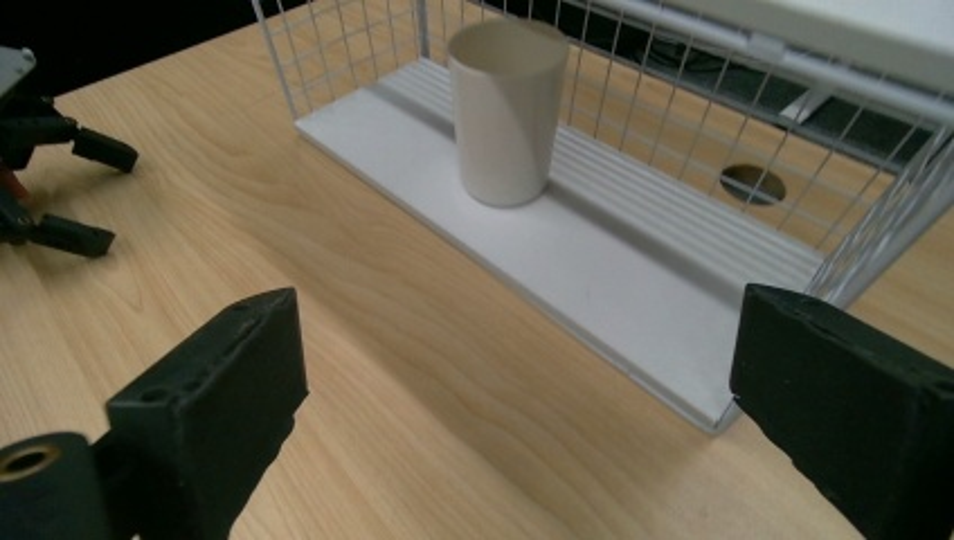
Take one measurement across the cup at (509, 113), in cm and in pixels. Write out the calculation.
Real size ~ 6.4 cm
Edge pixels: (453, 105), (555, 120)
Size in pixels = sqrt((555 - 453)**2 + (120 - 105)**2) = 103 px
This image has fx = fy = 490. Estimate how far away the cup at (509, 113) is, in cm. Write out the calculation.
Depth = focal length * real size / size in pixels = 490 * 6.4 / 103 = 30.4 cm
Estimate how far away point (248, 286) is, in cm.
32.8
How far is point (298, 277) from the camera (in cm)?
33.1
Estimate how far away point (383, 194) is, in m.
0.376
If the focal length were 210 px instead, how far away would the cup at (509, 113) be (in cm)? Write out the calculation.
Depth = focal length * real size / size in pixels = 210 * 6.4 / 103 = 13.0 cm
